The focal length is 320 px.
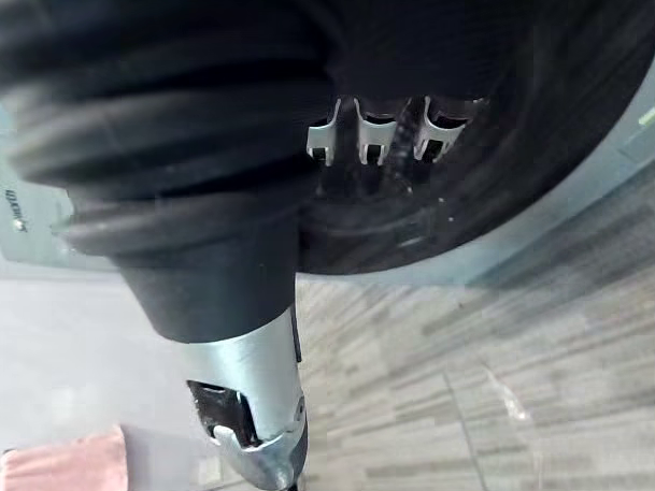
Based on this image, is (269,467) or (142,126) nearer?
(142,126)

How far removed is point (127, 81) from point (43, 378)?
1443mm

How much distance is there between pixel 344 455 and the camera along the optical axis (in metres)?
1.06

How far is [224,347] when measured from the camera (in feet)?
0.31

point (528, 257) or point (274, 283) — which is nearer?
point (274, 283)

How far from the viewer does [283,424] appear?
16.6 cm

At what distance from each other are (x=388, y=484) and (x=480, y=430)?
382mm

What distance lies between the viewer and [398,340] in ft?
2.93

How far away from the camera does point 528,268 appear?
61.6 centimetres

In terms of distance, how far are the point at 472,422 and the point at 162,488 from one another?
1.06 metres

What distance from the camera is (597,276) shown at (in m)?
0.52

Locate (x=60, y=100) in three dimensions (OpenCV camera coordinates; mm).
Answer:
(-72, -39, 86)

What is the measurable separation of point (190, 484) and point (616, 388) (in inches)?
50.95

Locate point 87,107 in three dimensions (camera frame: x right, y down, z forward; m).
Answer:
(-0.065, -0.037, 0.087)

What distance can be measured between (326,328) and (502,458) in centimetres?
70.8

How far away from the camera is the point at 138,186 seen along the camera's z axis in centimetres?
8.8

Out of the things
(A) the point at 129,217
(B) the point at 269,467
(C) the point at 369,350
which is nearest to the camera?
(A) the point at 129,217

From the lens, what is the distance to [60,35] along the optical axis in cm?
7.9

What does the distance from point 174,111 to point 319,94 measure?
0.139ft

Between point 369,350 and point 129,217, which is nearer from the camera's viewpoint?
point 129,217

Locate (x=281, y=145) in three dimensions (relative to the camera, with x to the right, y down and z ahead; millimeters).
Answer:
(-12, -25, 83)

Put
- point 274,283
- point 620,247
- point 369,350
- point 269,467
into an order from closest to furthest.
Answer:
point 274,283
point 269,467
point 620,247
point 369,350

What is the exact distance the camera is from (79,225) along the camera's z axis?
0.240ft
